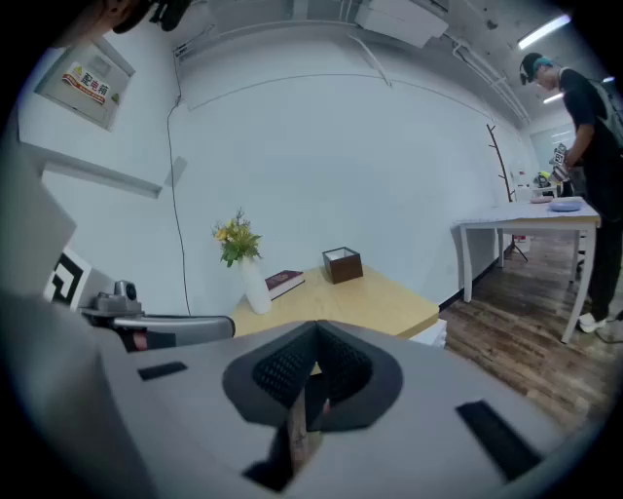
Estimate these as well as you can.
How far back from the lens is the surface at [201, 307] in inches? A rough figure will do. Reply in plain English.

From where the picture was taken, the surface at [201, 307] is about 31 inches away.

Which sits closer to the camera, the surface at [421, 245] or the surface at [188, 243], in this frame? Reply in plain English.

Comparing how far the surface at [421, 245] and the surface at [188, 243] are from the camera, the nearer is the surface at [188, 243].

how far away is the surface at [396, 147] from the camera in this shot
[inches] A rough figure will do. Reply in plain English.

Relative to the camera, the surface at [396, 147] sits at a depth of 32 inches.

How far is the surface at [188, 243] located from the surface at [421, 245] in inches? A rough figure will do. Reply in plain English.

Between the surface at [188, 243] and the surface at [421, 245], the distance is 61 inches.

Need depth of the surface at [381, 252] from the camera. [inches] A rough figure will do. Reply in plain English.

The distance from the camera to the surface at [381, 252] is 34 inches.

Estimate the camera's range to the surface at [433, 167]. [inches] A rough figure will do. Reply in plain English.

The estimated depth of the surface at [433, 167] from the camera is 34 inches.

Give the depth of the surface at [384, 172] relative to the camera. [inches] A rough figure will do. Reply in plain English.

The surface at [384, 172] sits 33 inches from the camera.

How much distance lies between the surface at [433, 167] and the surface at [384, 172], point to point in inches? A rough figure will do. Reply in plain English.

The real-world distance between the surface at [433, 167] and the surface at [384, 172] is approximately 19 inches.

